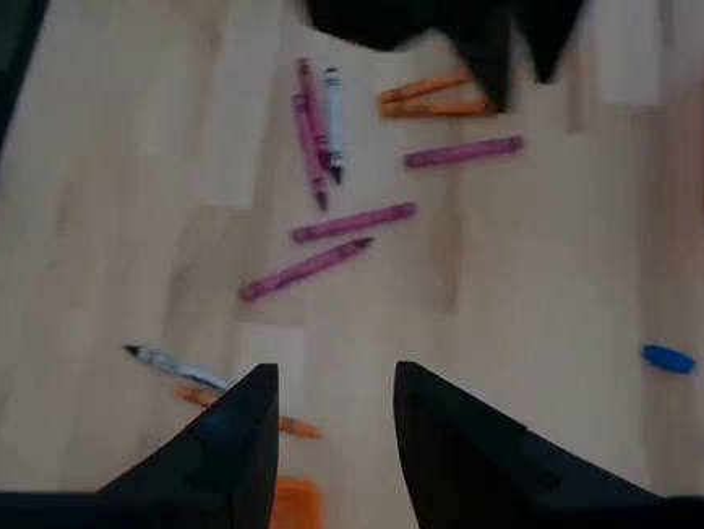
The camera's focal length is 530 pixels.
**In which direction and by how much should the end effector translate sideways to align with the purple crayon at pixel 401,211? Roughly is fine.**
Estimate: 3 inches right.

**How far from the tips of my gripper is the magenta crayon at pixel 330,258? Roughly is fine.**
9 inches from the fingertips.

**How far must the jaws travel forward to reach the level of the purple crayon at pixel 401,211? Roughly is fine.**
10 inches from the fingertips.

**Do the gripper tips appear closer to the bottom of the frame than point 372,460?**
No.

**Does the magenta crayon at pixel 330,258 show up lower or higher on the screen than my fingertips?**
In the image, the magenta crayon at pixel 330,258 appears higher than the fingertips.

